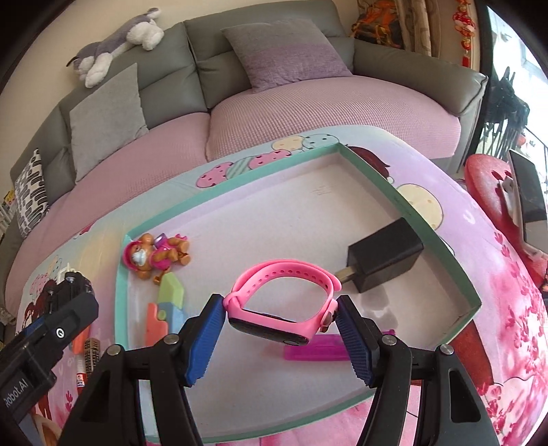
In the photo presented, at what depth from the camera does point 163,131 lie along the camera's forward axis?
566 mm

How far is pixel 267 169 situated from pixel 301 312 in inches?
6.25

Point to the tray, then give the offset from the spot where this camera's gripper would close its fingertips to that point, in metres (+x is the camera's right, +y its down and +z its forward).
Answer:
(274,229), offset (-0.005, -0.050, 0.080)

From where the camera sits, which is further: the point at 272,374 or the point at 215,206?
the point at 215,206

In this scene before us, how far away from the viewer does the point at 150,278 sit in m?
0.204

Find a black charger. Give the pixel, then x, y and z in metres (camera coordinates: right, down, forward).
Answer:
[384,261], at (0.071, 0.013, 0.128)

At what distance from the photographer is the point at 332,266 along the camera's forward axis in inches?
6.87

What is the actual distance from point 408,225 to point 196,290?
19.0 centimetres

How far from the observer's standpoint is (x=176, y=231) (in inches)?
9.24

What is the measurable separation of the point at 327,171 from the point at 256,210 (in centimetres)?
10.1

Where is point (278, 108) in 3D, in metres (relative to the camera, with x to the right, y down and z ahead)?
(0.001, -0.316, 0.428)

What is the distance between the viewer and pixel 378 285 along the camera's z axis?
15.5 centimetres

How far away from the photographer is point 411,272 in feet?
0.508

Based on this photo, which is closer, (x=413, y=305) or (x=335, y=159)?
(x=413, y=305)

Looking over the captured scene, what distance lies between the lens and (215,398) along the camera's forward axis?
127 mm

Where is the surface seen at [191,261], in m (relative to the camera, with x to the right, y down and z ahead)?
(-0.090, 0.020, 0.206)

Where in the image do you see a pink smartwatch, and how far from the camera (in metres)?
(284, 302), 0.165 metres

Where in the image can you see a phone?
(524, 192)

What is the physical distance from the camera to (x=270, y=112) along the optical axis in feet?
1.398

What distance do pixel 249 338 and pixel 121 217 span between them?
315mm

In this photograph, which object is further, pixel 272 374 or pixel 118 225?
pixel 118 225
